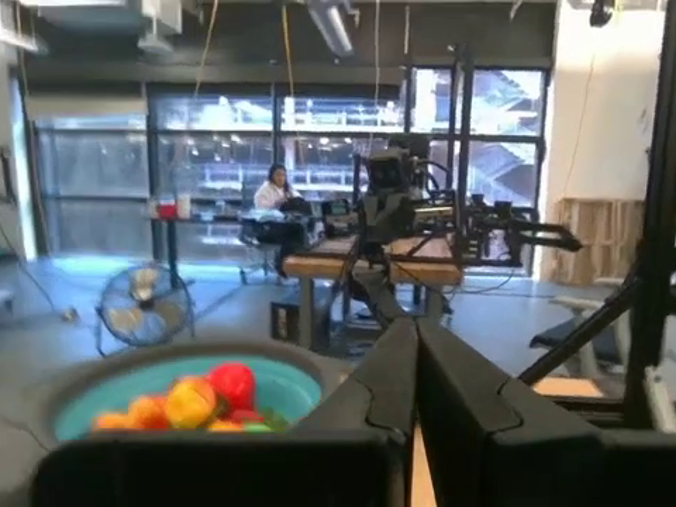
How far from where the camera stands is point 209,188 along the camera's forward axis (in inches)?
192.57

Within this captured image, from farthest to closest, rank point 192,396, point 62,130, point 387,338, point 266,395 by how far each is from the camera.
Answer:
point 62,130 → point 266,395 → point 192,396 → point 387,338

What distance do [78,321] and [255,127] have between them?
2390 millimetres

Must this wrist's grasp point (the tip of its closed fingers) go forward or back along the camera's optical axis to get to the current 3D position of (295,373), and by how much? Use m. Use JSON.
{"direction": "forward", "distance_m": 0.297}

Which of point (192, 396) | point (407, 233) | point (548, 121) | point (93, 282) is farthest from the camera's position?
point (93, 282)

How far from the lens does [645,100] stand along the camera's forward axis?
12.789 feet

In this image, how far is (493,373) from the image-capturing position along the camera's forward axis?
0.073 m

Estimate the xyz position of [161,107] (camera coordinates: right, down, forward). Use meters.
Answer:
(-1.801, -1.497, 4.858)

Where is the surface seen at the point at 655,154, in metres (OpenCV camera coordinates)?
(0.439, -0.138, 0.591)

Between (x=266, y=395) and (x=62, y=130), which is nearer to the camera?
(x=266, y=395)

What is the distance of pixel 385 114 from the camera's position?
14.732 feet

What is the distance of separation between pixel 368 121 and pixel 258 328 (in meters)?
2.304

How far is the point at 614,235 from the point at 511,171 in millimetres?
1174

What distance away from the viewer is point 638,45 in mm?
3851

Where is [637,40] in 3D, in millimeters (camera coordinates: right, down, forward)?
(2685, -1920, 3850)

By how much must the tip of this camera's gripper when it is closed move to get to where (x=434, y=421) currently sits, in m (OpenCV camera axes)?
(-0.002, 0.011, -0.025)

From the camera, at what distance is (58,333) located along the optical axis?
3.512m

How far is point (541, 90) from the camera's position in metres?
4.198

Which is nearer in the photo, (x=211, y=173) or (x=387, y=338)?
(x=387, y=338)

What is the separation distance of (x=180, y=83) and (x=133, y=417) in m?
5.037

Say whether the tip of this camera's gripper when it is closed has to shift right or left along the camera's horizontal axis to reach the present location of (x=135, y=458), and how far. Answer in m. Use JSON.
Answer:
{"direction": "left", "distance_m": 0.035}

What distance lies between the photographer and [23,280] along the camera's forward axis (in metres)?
4.584

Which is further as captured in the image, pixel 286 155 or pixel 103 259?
pixel 103 259

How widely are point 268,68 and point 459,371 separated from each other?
4.954 metres

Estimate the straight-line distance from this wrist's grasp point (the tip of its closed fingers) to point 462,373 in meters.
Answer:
0.035

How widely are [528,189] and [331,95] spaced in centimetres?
216.3

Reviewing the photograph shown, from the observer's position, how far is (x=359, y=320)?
3059mm
